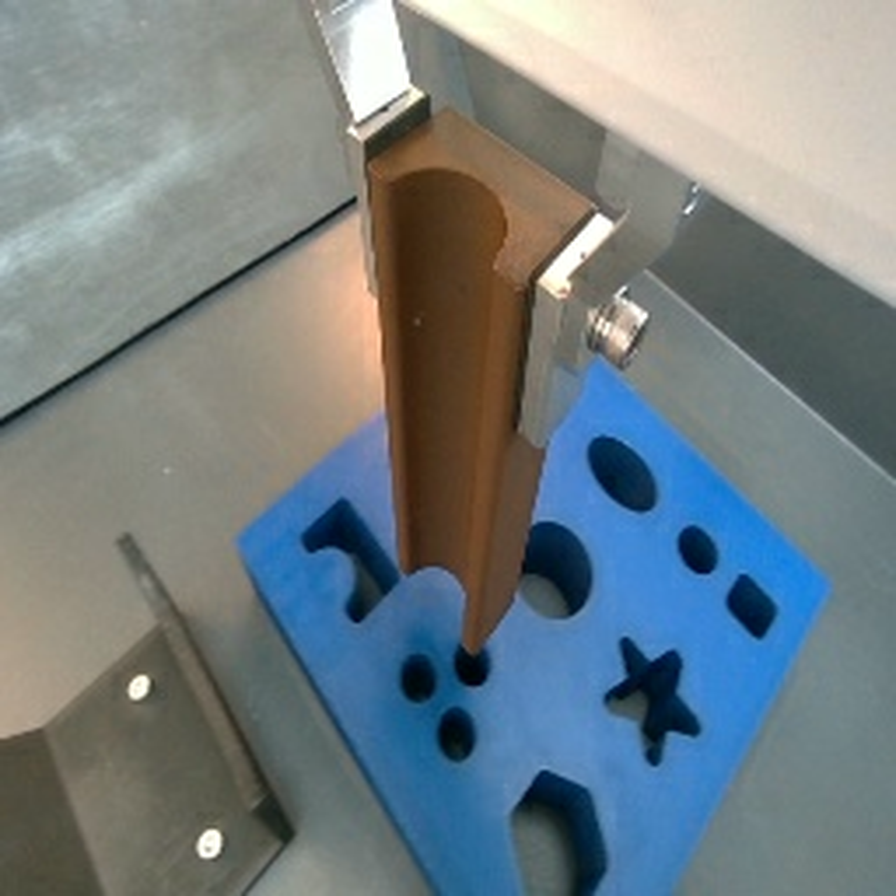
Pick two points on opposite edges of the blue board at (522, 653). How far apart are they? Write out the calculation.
Real span ~ 22.8 cm
Edge pixels: (373, 785), (719, 479)
Apparent span = sqrt((719 - 373)**2 + (785 - 479)**2) = 462 px
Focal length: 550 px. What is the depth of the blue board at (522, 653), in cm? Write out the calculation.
Distance from the camera = focal length * real span / apparent span = 550 * 22.8 / 462 = 27.1 cm
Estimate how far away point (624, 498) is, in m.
0.346
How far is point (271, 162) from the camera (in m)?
0.454
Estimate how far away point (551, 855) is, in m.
0.272
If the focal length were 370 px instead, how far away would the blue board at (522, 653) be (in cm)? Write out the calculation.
Distance from the camera = focal length * real span / apparent span = 370 * 22.8 / 462 = 18.3 cm
